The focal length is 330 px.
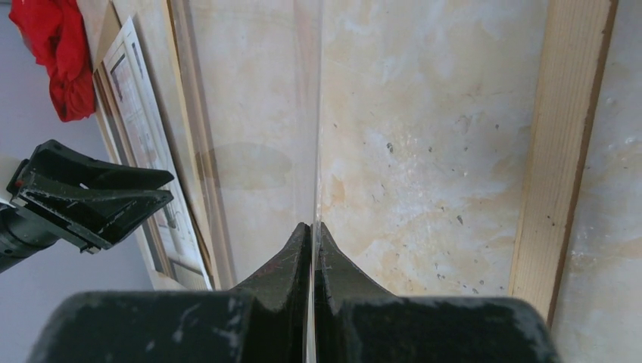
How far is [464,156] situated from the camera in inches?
6.52

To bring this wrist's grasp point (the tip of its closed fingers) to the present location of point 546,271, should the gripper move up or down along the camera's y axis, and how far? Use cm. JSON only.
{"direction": "down", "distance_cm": 2.1}

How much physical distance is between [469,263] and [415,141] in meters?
0.07

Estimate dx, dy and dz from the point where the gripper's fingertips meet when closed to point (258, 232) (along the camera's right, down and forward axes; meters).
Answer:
(-0.060, 0.030, 0.187)

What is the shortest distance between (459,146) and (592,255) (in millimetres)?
73

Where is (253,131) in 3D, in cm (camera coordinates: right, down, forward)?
(-6.0, -4.7, 29.0)

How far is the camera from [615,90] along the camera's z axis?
0.12 metres

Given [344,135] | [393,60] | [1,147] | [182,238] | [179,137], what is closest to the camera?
[393,60]

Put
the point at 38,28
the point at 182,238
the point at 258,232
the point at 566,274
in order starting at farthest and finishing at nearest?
1. the point at 38,28
2. the point at 182,238
3. the point at 258,232
4. the point at 566,274

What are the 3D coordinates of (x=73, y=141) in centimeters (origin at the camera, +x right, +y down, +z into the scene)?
(-55.5, -9.6, 72.4)

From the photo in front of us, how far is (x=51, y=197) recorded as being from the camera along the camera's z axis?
0.966 ft

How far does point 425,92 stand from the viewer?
17.1 cm

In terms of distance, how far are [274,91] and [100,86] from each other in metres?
0.50

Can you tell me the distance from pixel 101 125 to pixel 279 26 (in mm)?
606

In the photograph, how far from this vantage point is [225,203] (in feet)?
1.21

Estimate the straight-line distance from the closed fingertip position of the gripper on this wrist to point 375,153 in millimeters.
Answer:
77

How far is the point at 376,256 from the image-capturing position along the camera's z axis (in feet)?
0.75

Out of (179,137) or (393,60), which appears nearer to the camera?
(393,60)

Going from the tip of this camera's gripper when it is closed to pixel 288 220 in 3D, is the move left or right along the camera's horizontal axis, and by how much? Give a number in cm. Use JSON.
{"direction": "left", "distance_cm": 2.5}

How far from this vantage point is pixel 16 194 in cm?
29.0

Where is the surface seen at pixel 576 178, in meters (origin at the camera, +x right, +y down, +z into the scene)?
(0.106, -0.002, 0.135)

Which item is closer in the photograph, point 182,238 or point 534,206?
point 534,206

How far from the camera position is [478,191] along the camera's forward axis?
0.17 meters

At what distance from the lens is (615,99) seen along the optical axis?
0.12 meters

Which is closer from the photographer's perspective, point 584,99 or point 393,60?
point 584,99

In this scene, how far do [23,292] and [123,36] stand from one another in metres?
0.58
